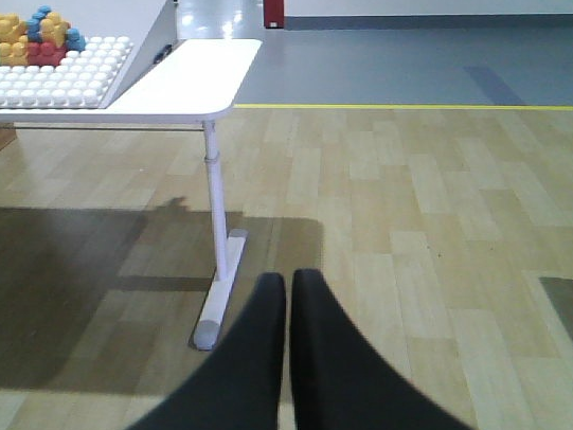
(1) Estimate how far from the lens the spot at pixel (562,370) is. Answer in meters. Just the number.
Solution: 1.26
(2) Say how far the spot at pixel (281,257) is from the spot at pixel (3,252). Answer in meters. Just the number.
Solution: 0.89
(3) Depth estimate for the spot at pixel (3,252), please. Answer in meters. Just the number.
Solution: 1.70
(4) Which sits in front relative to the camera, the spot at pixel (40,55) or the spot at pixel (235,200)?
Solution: spot at pixel (40,55)
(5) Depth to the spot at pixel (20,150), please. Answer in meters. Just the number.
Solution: 2.36
